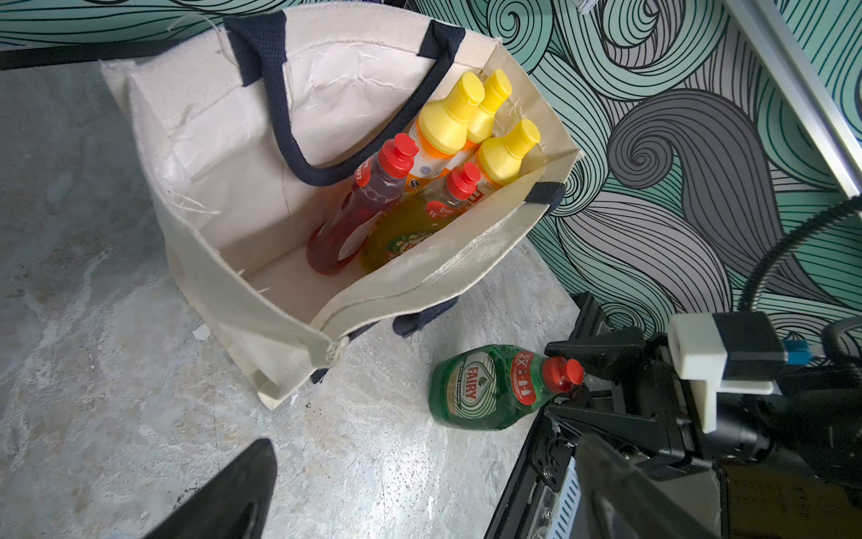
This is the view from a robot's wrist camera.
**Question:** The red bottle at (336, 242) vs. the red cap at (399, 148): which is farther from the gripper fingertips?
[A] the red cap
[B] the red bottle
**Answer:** [B]

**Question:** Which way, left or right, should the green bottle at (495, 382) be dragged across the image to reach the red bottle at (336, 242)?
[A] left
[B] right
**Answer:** [A]

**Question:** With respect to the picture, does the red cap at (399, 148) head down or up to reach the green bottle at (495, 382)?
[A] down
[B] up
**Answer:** [A]

